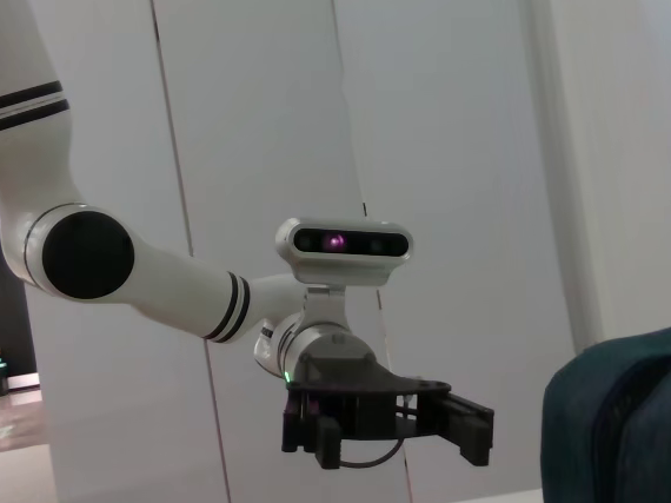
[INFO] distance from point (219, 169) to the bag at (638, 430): 1.34 m.
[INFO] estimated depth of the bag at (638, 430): 0.34 m.
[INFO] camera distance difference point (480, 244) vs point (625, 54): 0.39 m.
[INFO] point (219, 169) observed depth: 1.59 m.
